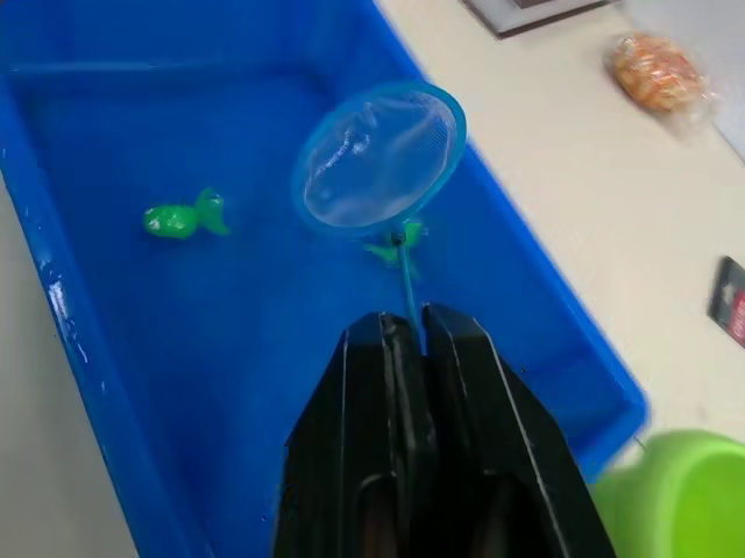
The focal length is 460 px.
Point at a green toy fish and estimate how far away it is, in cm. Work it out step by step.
Location: (169, 221)
Edge pixels: (143, 218), (222, 211)
Apparent size = sqrt((222 - 143)**2 + (218 - 211)**2) = 79 px
Physical size ~ 3.3 cm
Depth = focal length * physical size / apparent size = 460 * 3.3 / 79 = 19.2 cm
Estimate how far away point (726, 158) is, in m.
0.462
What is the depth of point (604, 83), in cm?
44.9
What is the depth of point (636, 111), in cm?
44.7
